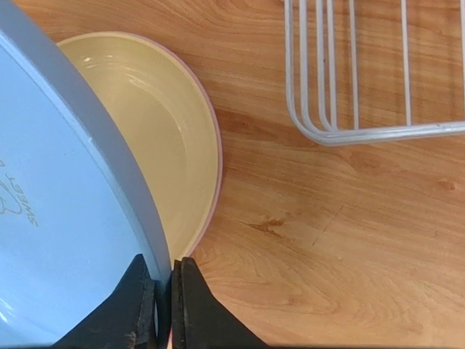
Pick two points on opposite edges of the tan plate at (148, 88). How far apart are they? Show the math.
Real size ≈ 15.7 cm
Edge pixels: (112, 32), (210, 217)
Size in pixels = √((210 − 112)² + (217 − 32)²) = 209 px
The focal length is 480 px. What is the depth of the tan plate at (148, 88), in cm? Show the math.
Distance = focal length × real size / size in pixels = 480 × 15.7 / 209 = 36.1 cm
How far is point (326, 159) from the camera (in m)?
0.32
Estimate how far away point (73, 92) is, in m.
0.11
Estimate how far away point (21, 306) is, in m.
0.22
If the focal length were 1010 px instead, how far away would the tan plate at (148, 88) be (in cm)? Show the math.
Distance = focal length × real size / size in pixels = 1010 × 15.7 / 209 = 75.9 cm
